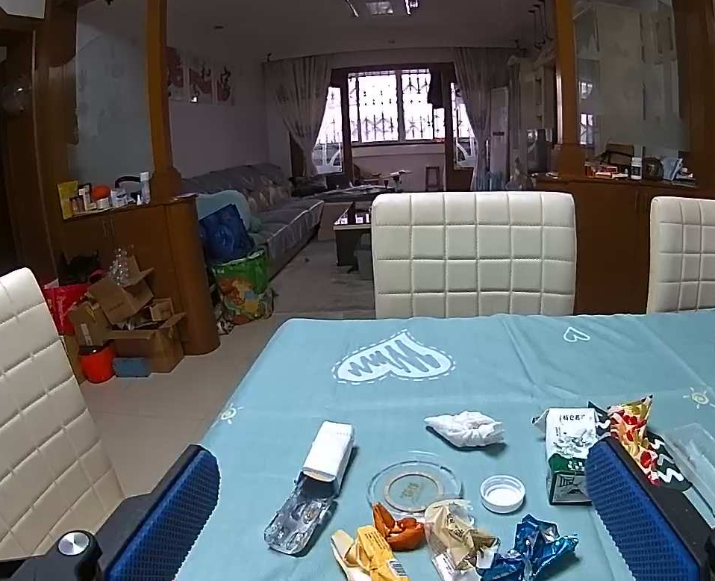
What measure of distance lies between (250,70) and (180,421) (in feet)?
15.018

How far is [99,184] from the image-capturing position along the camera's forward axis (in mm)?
2464

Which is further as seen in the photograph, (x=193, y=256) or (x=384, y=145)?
(x=384, y=145)

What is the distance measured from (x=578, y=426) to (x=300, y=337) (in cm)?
46.8

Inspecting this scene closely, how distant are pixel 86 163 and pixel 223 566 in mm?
2775

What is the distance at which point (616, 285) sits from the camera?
1.975m

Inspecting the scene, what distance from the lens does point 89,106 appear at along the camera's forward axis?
230.9 centimetres

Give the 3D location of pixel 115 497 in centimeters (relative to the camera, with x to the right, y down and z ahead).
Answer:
(-45.8, 37.1, 70.1)

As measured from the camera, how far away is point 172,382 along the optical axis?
217.8cm

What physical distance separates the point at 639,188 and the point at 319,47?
4.288 m

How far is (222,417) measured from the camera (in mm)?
536

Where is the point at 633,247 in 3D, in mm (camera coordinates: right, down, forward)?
(1312, -223, 1911)

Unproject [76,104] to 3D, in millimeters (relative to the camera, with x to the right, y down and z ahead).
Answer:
(-1773, -1168, 2304)

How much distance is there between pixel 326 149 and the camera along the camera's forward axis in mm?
5169

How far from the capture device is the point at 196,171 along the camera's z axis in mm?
4084

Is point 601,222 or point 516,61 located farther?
point 516,61

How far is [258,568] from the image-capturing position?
31.5 cm

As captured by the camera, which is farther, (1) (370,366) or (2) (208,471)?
(1) (370,366)

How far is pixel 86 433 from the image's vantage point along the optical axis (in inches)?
25.92

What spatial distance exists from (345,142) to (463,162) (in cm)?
137.2

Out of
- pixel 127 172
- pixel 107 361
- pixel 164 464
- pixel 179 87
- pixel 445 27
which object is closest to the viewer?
pixel 164 464

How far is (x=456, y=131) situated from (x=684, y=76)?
3.317 m

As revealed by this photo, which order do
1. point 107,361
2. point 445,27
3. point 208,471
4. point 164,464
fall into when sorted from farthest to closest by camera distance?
point 445,27
point 107,361
point 164,464
point 208,471
